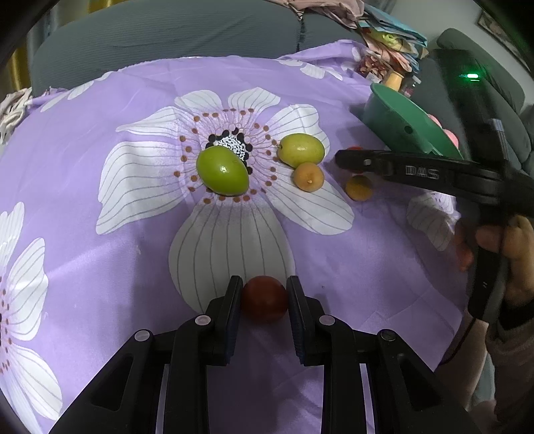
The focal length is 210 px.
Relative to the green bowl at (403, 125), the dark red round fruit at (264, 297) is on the left in the image.
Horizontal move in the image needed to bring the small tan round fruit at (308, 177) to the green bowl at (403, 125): right.
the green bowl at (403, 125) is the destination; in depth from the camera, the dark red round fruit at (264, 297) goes farther
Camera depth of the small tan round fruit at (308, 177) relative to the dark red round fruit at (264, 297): farther.
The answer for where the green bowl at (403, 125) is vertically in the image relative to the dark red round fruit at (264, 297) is up.
